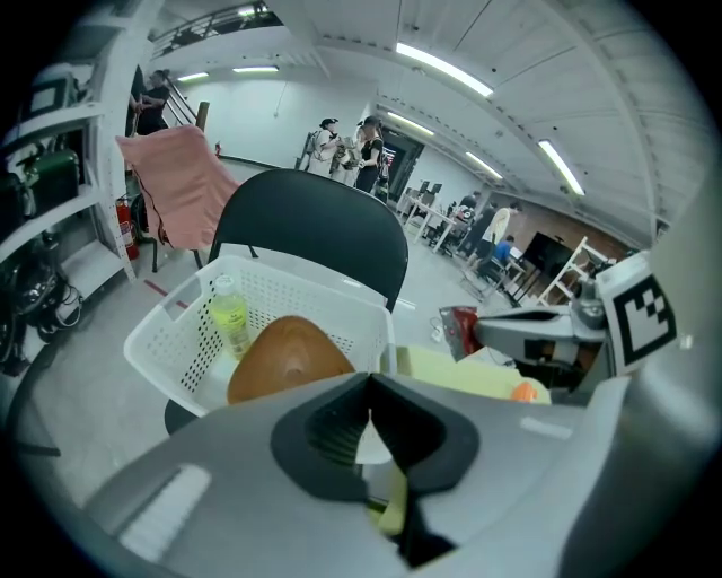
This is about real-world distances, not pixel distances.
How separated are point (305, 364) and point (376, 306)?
21.5cm

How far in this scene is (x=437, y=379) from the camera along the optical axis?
0.466 metres

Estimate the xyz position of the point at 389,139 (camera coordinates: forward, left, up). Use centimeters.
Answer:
(427.8, -72.4, 468.2)

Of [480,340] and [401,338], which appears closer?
[480,340]

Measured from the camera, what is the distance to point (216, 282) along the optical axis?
0.682 ft

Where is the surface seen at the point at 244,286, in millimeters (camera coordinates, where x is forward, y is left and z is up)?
(313, 257, 6)

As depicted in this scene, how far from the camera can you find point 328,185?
1.049 feet

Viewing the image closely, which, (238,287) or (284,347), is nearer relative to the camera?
(238,287)

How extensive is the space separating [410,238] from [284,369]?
137.82 inches

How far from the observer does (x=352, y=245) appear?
1.160 ft

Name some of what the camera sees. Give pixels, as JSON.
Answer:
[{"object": "pink cloth", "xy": [181, 186]}]

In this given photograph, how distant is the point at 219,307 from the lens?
0.727ft

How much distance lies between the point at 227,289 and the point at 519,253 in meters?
5.030

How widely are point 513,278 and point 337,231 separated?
4.731 metres

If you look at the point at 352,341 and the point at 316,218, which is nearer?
the point at 316,218

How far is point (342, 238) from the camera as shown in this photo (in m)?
0.348

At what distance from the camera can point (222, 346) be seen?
0.310 metres

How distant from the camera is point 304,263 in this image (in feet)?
4.628
